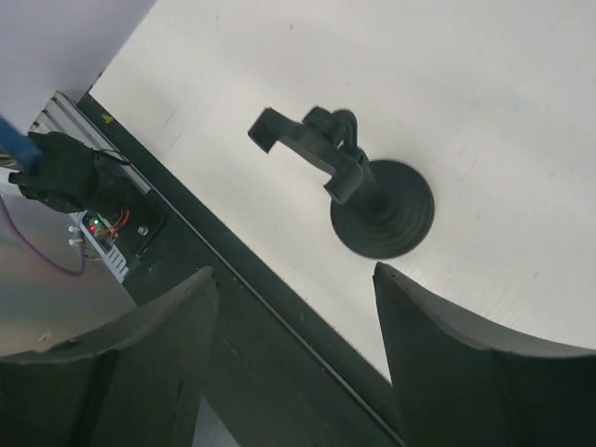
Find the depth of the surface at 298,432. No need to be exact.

roughly 38 cm

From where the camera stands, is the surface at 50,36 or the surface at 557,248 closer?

the surface at 557,248

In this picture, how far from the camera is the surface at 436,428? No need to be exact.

roughly 8 cm

